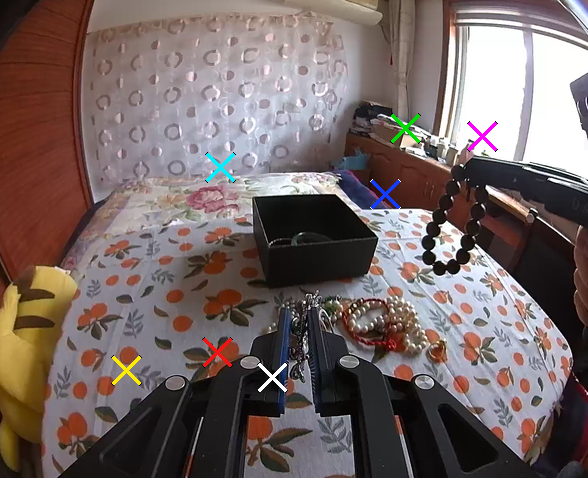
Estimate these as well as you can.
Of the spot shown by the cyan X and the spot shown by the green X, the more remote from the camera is the spot shown by the cyan X.
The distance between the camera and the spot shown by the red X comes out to 0.2m.
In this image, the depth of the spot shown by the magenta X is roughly 1.4m.
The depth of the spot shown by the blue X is 1.9m.
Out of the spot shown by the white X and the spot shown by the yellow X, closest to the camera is the spot shown by the white X.
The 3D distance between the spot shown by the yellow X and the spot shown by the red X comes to 0.1m.
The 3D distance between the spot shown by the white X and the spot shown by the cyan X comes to 2.2m.
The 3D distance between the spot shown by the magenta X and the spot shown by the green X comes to 0.7m.
